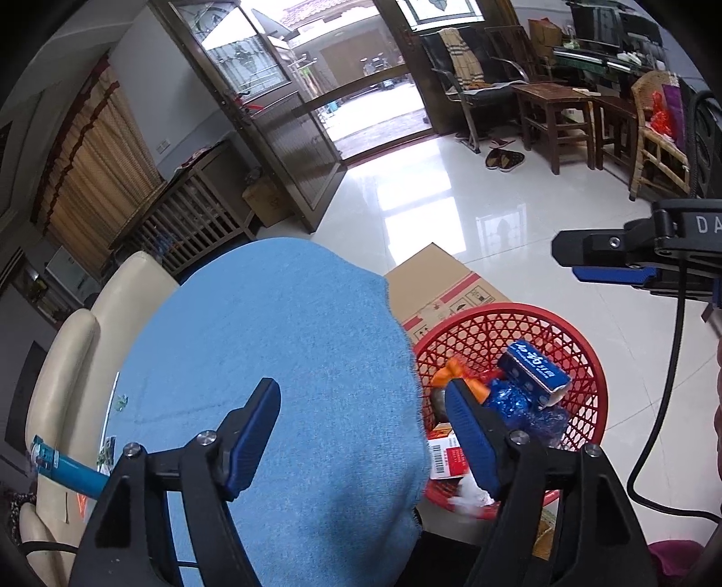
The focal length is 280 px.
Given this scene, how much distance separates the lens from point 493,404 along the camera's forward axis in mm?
286

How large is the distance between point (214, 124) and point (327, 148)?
1.083 meters

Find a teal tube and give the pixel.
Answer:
(68,472)

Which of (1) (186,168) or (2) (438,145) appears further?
(2) (438,145)

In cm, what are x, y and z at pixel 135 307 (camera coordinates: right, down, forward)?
(-79.6, -1.0, 73.9)

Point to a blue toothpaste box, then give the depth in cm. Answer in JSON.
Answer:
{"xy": [535, 373], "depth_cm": 25.9}

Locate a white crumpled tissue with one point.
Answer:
(472,495)

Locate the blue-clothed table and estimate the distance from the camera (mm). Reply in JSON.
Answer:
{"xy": [280, 352], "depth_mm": 346}

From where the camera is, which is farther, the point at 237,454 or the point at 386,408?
the point at 386,408

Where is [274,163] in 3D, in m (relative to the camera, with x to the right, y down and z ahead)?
(-0.514, -0.866, 1.423)

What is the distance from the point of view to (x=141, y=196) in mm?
2126

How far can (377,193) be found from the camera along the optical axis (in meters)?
1.759

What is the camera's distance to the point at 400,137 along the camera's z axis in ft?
7.230

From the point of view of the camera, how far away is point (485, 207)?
4.084 ft

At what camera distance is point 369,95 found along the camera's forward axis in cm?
217.8

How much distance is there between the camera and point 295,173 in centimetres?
160.4

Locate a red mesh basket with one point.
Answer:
(582,361)

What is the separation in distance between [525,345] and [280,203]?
6.935ft

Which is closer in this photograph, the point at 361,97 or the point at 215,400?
the point at 215,400

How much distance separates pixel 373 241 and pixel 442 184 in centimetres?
59.4

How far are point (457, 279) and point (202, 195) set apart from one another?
1.957m

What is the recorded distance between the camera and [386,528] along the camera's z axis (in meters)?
0.180

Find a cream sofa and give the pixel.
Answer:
(68, 361)
